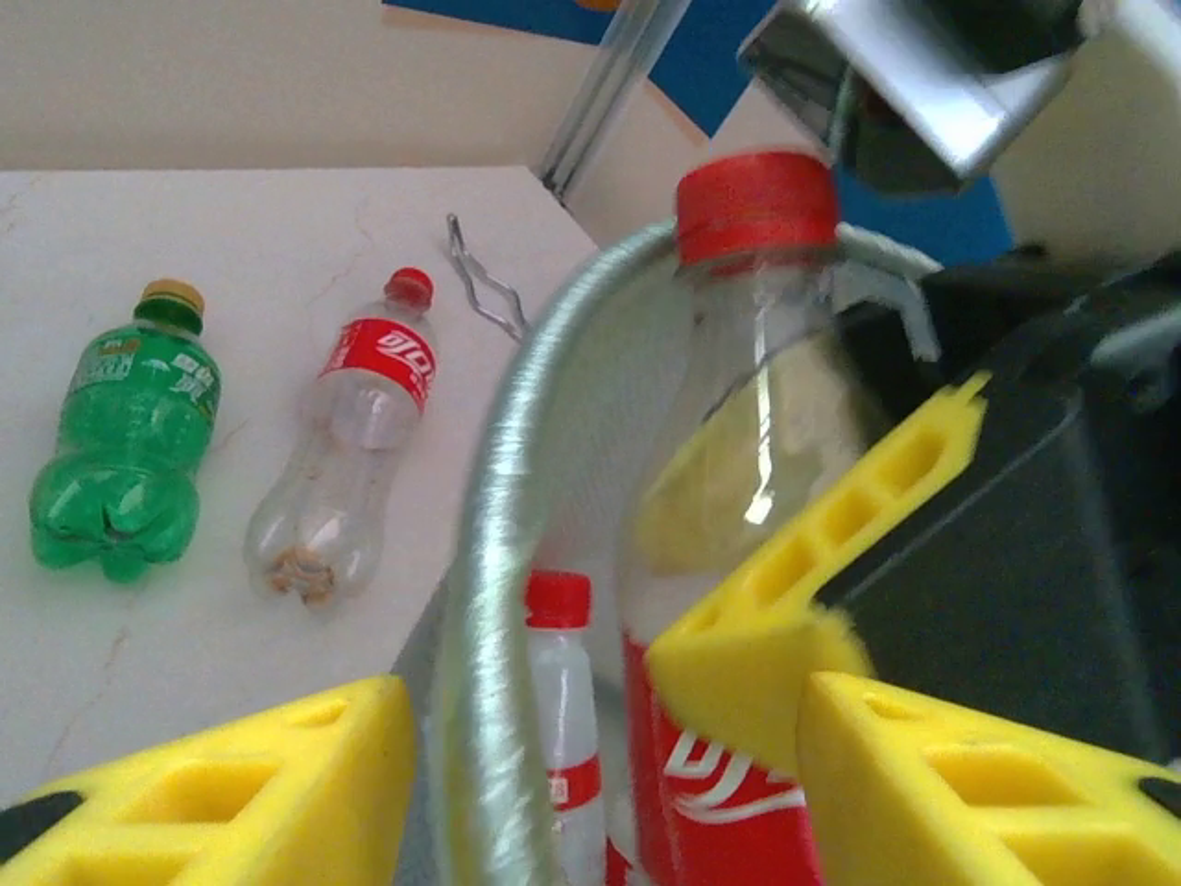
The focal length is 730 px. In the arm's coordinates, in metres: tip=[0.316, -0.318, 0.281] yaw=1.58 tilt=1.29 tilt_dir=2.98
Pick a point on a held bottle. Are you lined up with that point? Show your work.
Held bottle: at (739, 443)
Where the gripper would land if it went straight down: below the image
Offset right in the image ≈ 0.019 m
Offset up in the image ≈ 0.046 m
Image right, in the arm's axes = (cos(yaw), sin(yaw)) = (cos(1.58), sin(1.58)) = (-0.009, 1.000)
Image up, in the arm's axes = (-sin(yaw), cos(yaw)) = (-1.000, -0.009)
Move = offset right * image right + offset up * image up = 0.019 * (-0.009, 1.000) + 0.046 * (-1.000, -0.009) = (-0.046, 0.019) m
Goal = tip + move = (0.316, -0.318) + (-0.046, 0.019) = (0.270, -0.299) m
Distance to move = sqrt((-0.046)^2 + 0.019^2) = 0.050 m
Lined up (within 0.02 m)? 0.050 >= 0.02, so no
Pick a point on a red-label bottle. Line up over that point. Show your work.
Red-label bottle: at (351, 443)
Where the gripper would land if it went straight down: below the image
Offset right in the image ≈ -0.029 m
Offset up in the image ≈ 0.218 m
Image right, in the arm's axes = (cos(yaw), sin(yaw)) = (cos(1.58), sin(1.58)) = (-0.009, 1.000)
Image up, in the arm's axes = (-sin(yaw), cos(yaw)) = (-1.000, -0.009)
Move = offset right * image right + offset up * image up = -0.029 * (-0.009, 1.000) + 0.218 * (-1.000, -0.009) = (-0.218, -0.031) m
Goal = tip + move = (0.316, -0.318) + (-0.218, -0.031) = (0.098, -0.349) m
Distance to move = sqrt((-0.218)^2 + (-0.031)^2) = 0.220 m
Already lined up (within 0.02 m)? 0.220 >= 0.02, so no
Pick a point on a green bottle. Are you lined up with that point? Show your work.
Green bottle: at (120, 443)
Where the gripper would land if it went straight down: below the image
Offset right in the image ≈ -0.117 m
Offset up in the image ≈ 0.173 m
Image right, in the arm's axes = (cos(yaw), sin(yaw)) = (cos(1.58), sin(1.58)) = (-0.009, 1.000)
Image up, in the arm's axes = (-sin(yaw), cos(yaw)) = (-1.000, -0.009)
Move = offset right * image right + offset up * image up = -0.117 * (-0.009, 1.000) + 0.173 * (-1.000, -0.009) = (-0.172, -0.119) m
Goal = tip + move = (0.316, -0.318) + (-0.172, -0.119) = (0.144, -0.437) m
Distance to move = sqrt((-0.172)^2 + (-0.119)^2) = 0.209 m
Lined up (within 0.02 m)? 0.209 >= 0.02, so no
